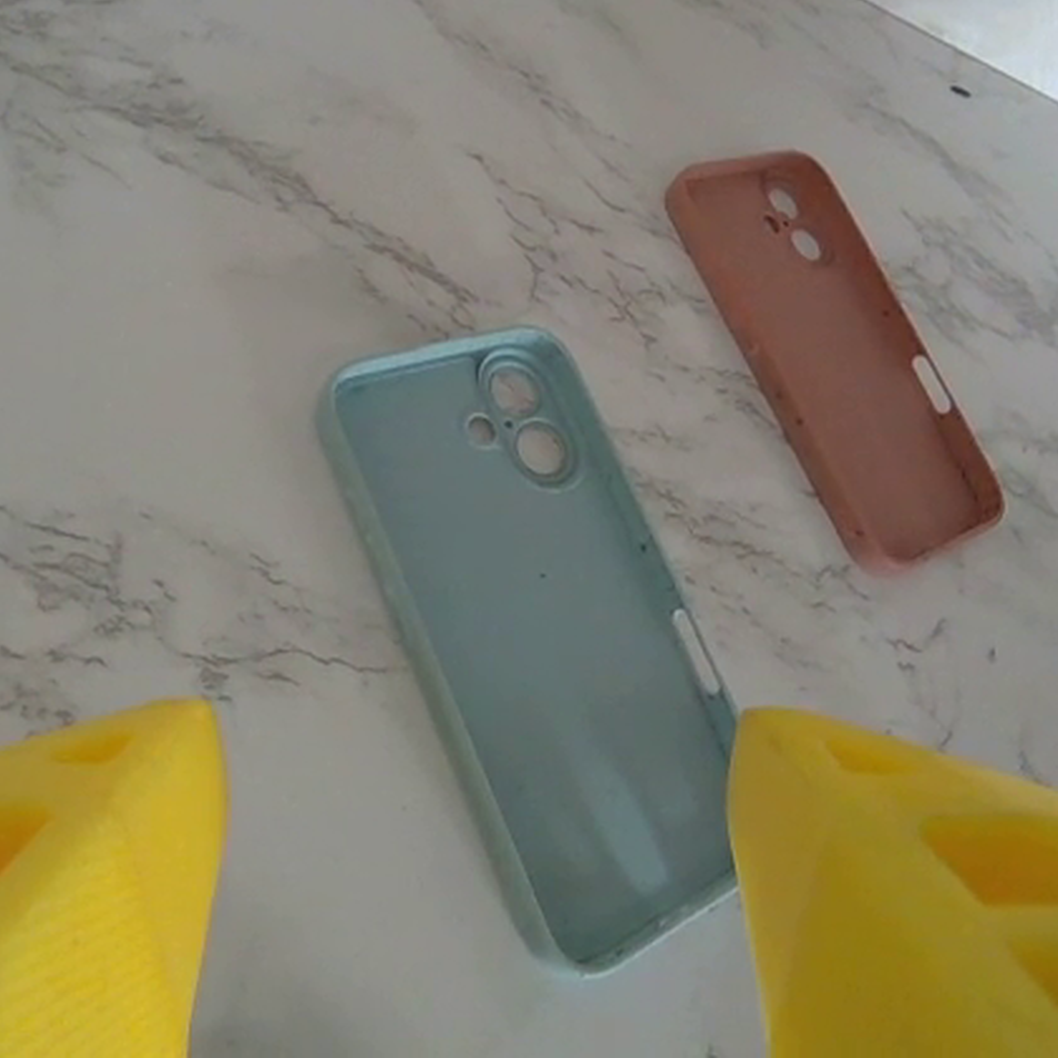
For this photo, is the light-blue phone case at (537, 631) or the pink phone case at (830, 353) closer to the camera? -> the light-blue phone case
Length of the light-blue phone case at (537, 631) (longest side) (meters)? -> 0.15 m
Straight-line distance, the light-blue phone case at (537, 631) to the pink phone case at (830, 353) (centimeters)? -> 16 cm
